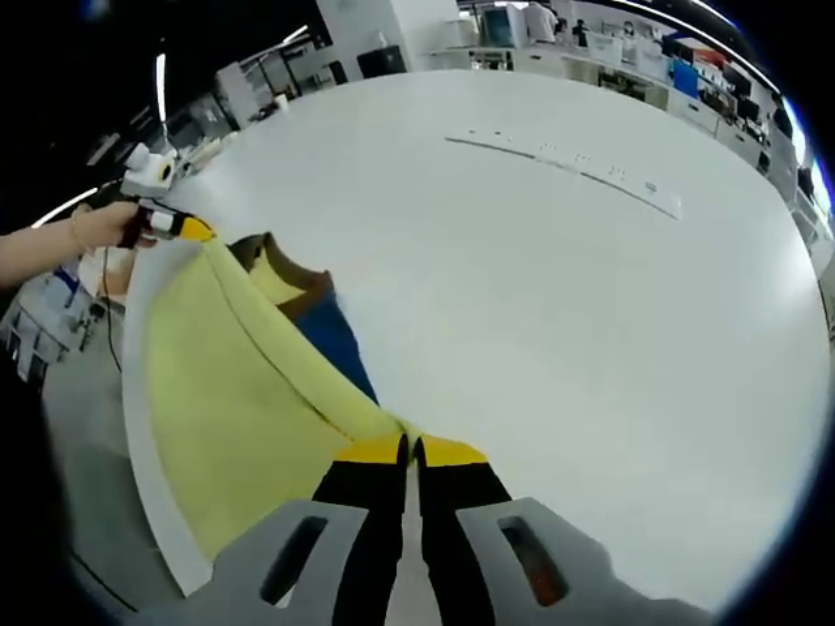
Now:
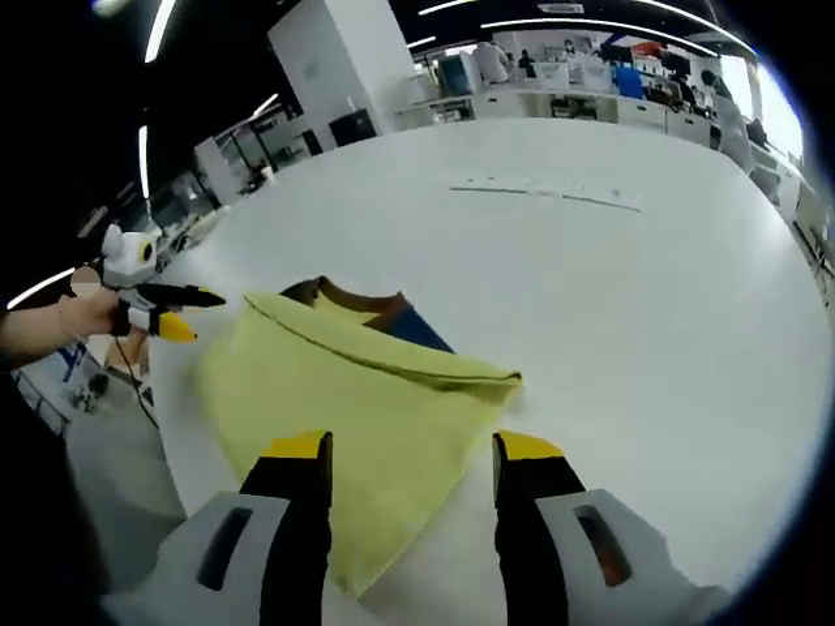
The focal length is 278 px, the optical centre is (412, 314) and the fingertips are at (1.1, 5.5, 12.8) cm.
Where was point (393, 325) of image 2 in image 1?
[309, 312]
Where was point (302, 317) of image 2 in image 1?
[233, 281]
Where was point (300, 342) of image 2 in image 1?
[228, 312]
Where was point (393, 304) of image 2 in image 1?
[317, 284]
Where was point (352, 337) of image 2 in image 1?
[265, 319]
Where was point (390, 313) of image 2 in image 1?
[313, 294]
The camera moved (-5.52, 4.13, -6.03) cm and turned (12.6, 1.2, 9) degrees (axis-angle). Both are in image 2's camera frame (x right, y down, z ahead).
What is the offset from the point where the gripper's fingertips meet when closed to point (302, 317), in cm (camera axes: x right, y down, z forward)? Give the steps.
In image 1: (233, 281)
Lens distortion: too large to triangulate
Estimated depth ≈ 28.2 cm
Right of the camera ≈ -11.8 cm
Down from the camera ≈ 0.3 cm
Offset = (right, down, depth) − fingertips = (-11.8, 0.3, 28.2) − (1.1, 5.5, 12.8) = (-12.9, -5.2, 15.4) cm
Between the fingers? no
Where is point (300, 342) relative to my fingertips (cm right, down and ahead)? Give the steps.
In image 1: (228, 312)
Lens distortion: too large to triangulate
Estimated depth ≈ 26.5 cm
Right of the camera ≈ -11.3 cm
Down from the camera ≈ 2.8 cm
Offset = (right, down, depth) − fingertips = (-11.3, 2.8, 26.5) − (1.1, 5.5, 12.8) = (-12.4, -2.7, 13.7) cm
Between the fingers? no
